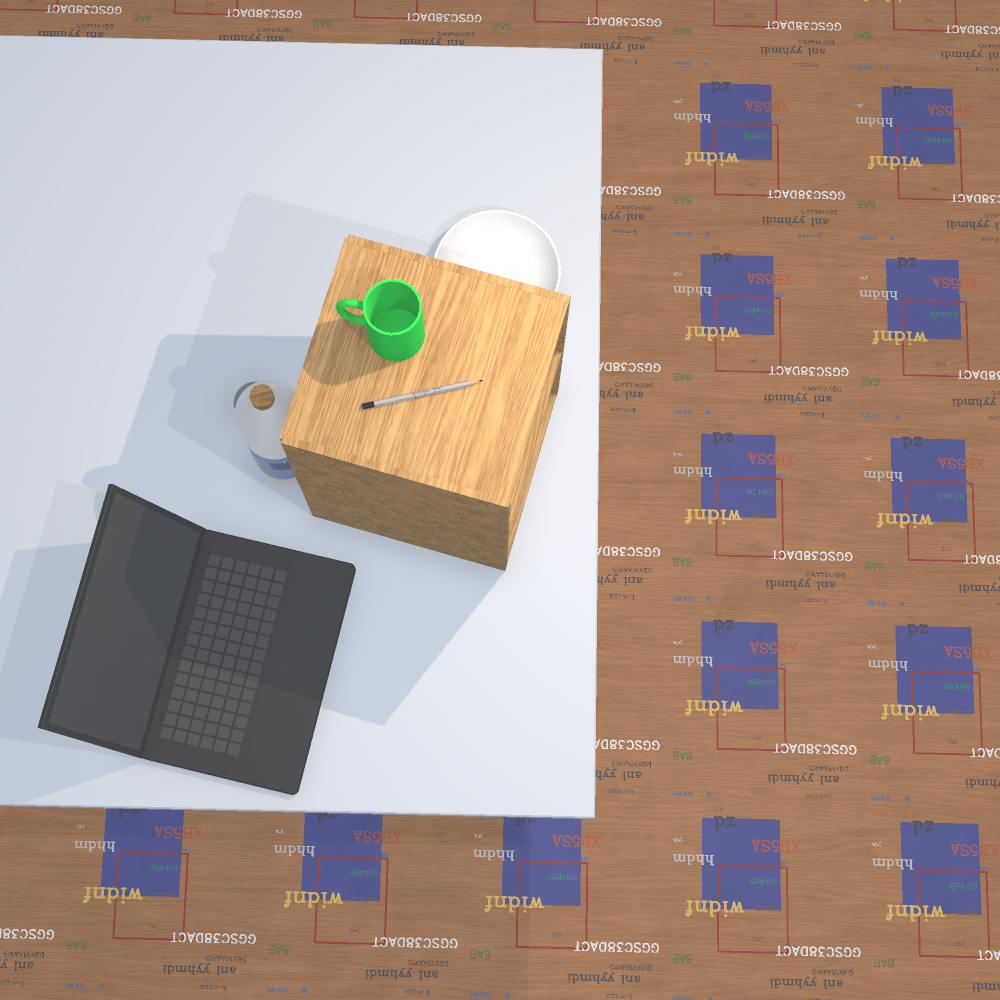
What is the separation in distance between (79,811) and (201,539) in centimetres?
80.7

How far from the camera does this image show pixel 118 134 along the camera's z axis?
273.0cm

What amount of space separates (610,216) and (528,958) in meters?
1.336

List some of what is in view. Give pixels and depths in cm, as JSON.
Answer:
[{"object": "laptop", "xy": [197, 647], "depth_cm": 255.0}, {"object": "bottle", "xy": [265, 427], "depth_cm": 236.1}]

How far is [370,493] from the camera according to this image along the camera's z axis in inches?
92.06

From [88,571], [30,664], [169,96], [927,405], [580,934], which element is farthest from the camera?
[927,405]

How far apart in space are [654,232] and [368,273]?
1245 millimetres

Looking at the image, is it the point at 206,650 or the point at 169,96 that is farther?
the point at 169,96

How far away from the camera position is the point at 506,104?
2.744m

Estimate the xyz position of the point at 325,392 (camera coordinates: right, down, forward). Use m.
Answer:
(-0.210, -0.129, 2.218)

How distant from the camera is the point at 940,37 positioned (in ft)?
11.432

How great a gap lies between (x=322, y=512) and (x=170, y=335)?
35.8cm

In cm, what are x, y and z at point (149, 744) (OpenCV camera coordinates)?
(-47.8, 33.4, 252.0)

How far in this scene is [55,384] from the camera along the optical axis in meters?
2.644

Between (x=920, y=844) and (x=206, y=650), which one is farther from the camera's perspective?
(x=920, y=844)

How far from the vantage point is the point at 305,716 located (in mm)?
2530

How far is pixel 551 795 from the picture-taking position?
8.267ft

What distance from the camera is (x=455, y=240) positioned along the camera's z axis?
266.1cm
